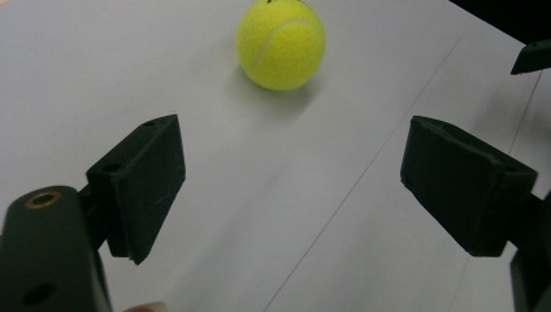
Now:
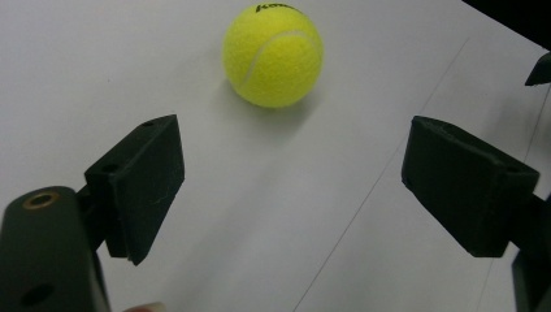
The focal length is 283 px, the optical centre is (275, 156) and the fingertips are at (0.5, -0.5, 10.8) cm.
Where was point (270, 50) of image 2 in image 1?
[279, 35]
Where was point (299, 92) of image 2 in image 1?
[304, 75]
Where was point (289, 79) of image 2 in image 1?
[295, 62]
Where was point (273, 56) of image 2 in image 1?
[282, 40]
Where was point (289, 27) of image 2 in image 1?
[296, 16]
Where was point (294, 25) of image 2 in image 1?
[300, 14]
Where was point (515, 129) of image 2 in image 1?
[503, 120]
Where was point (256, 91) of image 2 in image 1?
[266, 73]
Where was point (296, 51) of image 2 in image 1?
[302, 36]
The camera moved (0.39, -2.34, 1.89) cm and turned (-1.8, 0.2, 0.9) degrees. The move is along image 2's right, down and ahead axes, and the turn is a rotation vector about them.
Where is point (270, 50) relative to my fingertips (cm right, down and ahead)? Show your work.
Same point in image 1: (279, 35)
Lens distortion: small
Without the rotation = (279, 35) rotated by (1.8, -0.2, -0.9) degrees = (276, 24)
Shift in y = 24 - 50 = -26 px
Pixels from centre = 24 - 156 = -132 px
Depth = (focal length * move down - pixels from centre * move ahead) / shift = (283 * (-2.34) - (-132) * 1.89) / (-26) = (-662.22 - (-249.48)) / (-26) = -412.74 / (-26) = 15.9 cm
Right of the camera = (x - centre x) * depth / focal length = (270 - 275) * 15.9 / 283 = -0.3 cm
Down from the camera = (y - centre y) * depth / focal length = (50 - 156) * 15.9 / 283 = -6.0 cm
From the fingertips = (right, down, depth) - fingertips = (-0.3, -6.0, 15.9) - (0.5, -0.5, 10.8) = (-0.8, -5.5, 5.1) cm
Between the fingers? no
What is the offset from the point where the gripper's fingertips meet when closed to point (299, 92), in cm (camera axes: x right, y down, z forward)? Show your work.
Same point in image 1: (304, 75)
Lens distortion: small
Without the rotation = (304, 75) rotated by (1.8, -0.2, -0.9) degrees = (302, 65)
Shift in y = 65 - 92 = -27 px
Pixels from centre = 65 - 156 = -91 px
Depth = (focal length * move down - pixels from centre * move ahead) / shift = (283 * (-2.34) - (-91) * 1.89) / (-27) = (-662.22 - (-171.99)) / (-27) = -490.23 / (-27) = 18.2 cm
Right of the camera = (x - centre x) * depth / focal length = (299 - 275) * 18.2 / 283 = 1.5 cm
Down from the camera = (y - centre y) * depth / focal length = (92 - 156) * 18.2 / 283 = -4.1 cm
From the fingertips = (right, down, depth) - fingertips = (1.5, -4.1, 18.2) - (0.5, -0.5, 10.8) = (1.0, -3.6, 7.4) cm
Between the fingers? no
